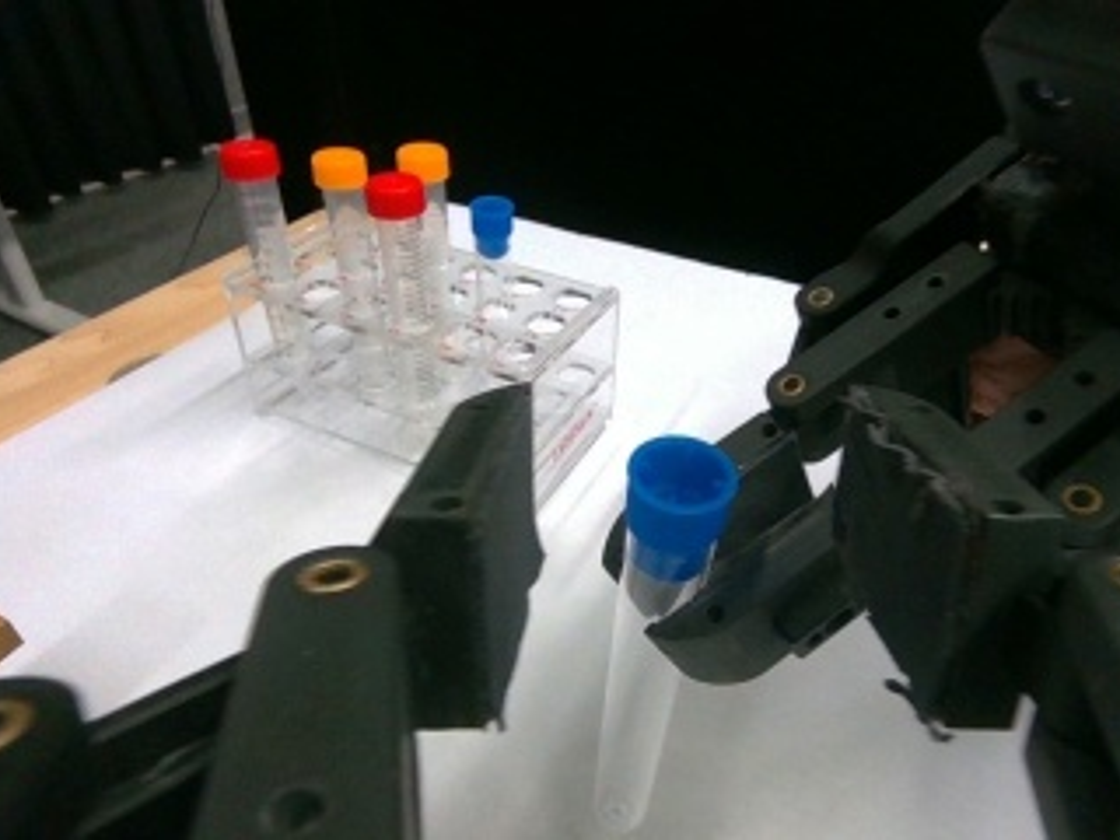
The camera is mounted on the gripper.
After a horizontal flip of the picture, would the smooth blue plastic cap at (684, 470) sit further to the right or left than the test tube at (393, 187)?
left
In the OpenGL convention, where the camera looks down the negative z axis, which object has the more negative z value, the test tube or the smooth blue plastic cap at (684, 470)?
the test tube
Would moving the test tube rightward in the camera view bring it horizontally closer to the smooth blue plastic cap at (684, 470)?
yes
Would a student be correct in claiming the camera is closer to the smooth blue plastic cap at (684, 470) than to the test tube?
yes
If the image is split into two equal columns numbered 0 and 1 from the left, which holds the orange cap at (337, 166), column 1 or column 0?
column 0
